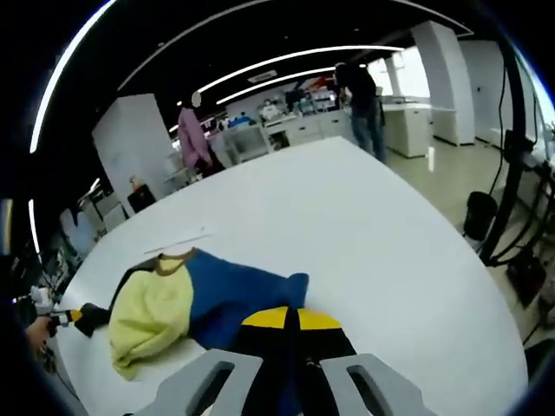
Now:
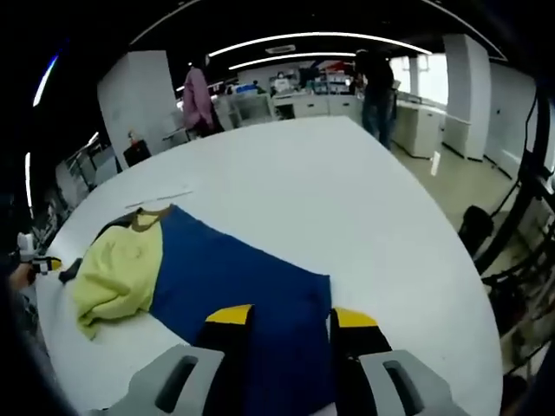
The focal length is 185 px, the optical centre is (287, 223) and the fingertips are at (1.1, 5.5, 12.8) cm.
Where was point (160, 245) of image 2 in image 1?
[190, 284]
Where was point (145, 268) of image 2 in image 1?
[178, 305]
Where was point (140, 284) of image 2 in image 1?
[176, 320]
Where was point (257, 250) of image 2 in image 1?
[282, 277]
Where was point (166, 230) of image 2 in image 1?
[193, 271]
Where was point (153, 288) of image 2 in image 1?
[187, 321]
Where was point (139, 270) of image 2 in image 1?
[173, 308]
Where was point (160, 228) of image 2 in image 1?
[187, 270]
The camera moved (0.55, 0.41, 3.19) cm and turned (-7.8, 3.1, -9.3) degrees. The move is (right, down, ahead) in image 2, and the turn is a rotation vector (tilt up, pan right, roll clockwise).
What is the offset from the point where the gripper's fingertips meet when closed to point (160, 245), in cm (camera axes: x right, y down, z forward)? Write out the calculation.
Match in image 1: (190, 284)
Lens distortion: too large to triangulate
Depth ≈ 22.5 cm
Right of the camera ≈ -18.9 cm
Down from the camera ≈ 3.3 cm
From the fingertips = (right, down, depth) - fingertips = (-18.9, 3.3, 22.5) - (1.1, 5.5, 12.8) = (-20.0, -2.2, 9.7) cm
Between the fingers? no
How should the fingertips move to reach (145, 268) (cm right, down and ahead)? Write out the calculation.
Match in image 1: (178, 305)
Lens distortion: too large to triangulate
Depth ≈ 18.7 cm
Right of the camera ≈ -19.1 cm
Down from the camera ≈ 6.0 cm
From the fingertips = (right, down, depth) - fingertips = (-19.1, 6.0, 18.7) - (1.1, 5.5, 12.8) = (-20.2, 0.5, 5.9) cm
Between the fingers? no
